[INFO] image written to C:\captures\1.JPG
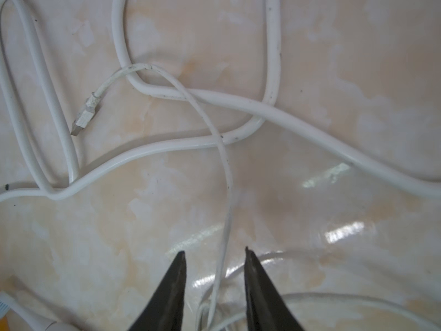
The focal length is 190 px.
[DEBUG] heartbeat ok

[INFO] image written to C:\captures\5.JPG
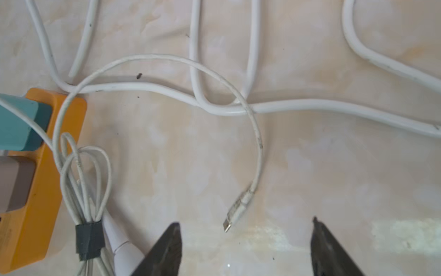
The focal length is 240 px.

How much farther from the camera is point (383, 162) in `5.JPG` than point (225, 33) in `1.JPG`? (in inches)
1.6 inches.
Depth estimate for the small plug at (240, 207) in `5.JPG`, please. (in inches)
7.3 inches.
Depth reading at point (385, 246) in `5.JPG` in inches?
5.7 inches.
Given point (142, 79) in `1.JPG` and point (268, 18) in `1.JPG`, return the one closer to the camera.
Point (268, 18) in `1.JPG`.
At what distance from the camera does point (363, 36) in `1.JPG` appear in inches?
3.6 inches.
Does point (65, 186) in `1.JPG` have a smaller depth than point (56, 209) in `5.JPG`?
Yes.
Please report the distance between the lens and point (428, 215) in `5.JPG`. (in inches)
5.3 inches.
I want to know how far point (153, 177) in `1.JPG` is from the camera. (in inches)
5.2 inches.
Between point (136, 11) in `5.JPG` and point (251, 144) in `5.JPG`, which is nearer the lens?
Point (251, 144) in `5.JPG`.
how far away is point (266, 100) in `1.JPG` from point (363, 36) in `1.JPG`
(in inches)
2.1 inches.
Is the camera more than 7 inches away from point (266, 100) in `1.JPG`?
No.
